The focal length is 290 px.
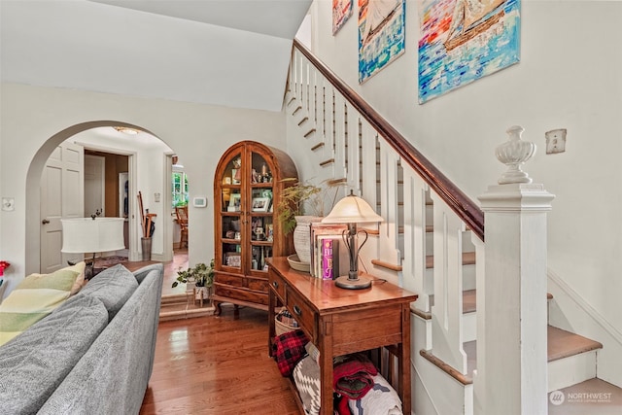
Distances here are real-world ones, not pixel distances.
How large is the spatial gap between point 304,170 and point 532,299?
2.48m

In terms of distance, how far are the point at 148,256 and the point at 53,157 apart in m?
2.23

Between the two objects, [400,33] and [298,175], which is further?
[298,175]

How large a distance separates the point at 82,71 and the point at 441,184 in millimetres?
3521

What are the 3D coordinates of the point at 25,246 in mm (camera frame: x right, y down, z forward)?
(-2857, 389, 2930)

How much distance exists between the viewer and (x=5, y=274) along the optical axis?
2854 mm

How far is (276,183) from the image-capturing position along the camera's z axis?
2852mm

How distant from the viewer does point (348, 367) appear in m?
1.52

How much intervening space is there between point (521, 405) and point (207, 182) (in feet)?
10.9

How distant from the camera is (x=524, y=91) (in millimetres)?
1587

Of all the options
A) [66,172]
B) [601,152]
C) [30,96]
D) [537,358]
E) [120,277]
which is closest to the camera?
[537,358]

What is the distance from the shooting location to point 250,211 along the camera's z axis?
119 inches

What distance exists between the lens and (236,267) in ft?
10.1

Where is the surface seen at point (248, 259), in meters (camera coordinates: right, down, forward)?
(-0.64, 0.53, 3.00)

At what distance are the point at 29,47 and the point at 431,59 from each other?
138 inches

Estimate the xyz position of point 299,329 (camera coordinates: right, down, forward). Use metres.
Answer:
(-0.08, 0.85, 2.02)

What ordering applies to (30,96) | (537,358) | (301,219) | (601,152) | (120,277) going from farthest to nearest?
(30,96) → (301,219) → (120,277) → (601,152) → (537,358)

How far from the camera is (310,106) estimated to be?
291 cm

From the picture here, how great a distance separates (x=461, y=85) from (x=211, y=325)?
2.97 metres

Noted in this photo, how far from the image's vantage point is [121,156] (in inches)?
258

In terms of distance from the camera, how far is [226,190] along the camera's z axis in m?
3.21

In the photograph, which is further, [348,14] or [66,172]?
[66,172]

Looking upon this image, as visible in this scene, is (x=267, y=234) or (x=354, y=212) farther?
(x=267, y=234)
